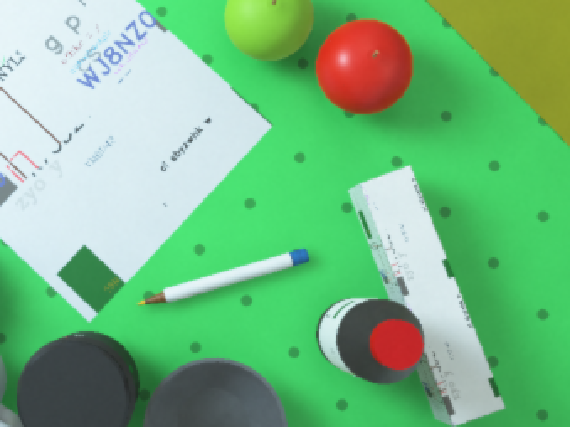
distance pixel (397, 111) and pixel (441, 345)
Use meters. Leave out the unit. 0.185
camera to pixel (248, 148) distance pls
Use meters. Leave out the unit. 0.729
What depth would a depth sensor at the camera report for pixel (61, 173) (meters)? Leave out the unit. 0.709
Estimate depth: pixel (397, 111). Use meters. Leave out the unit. 0.747
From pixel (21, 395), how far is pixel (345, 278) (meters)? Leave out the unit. 0.268
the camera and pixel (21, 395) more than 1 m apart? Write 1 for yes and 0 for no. 0
